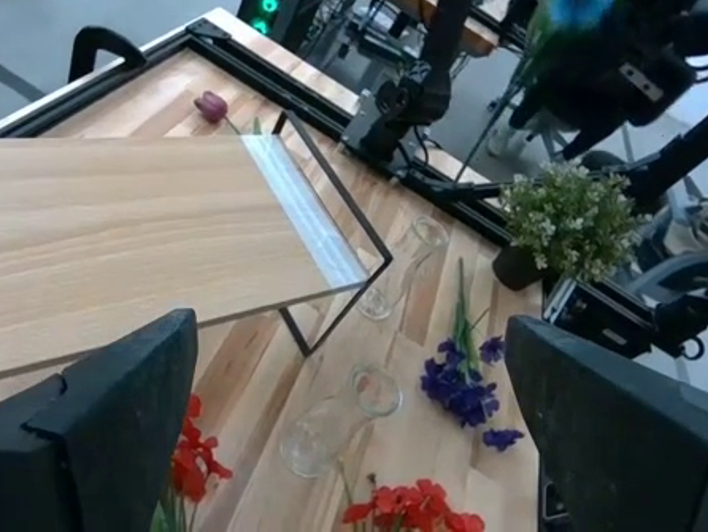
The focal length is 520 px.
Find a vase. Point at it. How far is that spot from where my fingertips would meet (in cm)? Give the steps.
Where the fingertips would meet: at (360, 340), depth ≈ 11.0 cm
Vase: at (318, 435), depth ≈ 49.6 cm
Forward = object depth − fingertip depth = 49.6 − 11.0 = 38.6 cm
Right of the fingertips ≈ -0.5 cm
Down from the fingertips ≈ 16.0 cm
Straight-line distance = √(forward² + right² + down²) = √(38.6² + (-0.5)² + 16.0²) = 41.8 cm
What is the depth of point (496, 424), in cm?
62.6
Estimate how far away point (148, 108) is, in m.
0.714
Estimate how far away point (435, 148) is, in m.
0.970
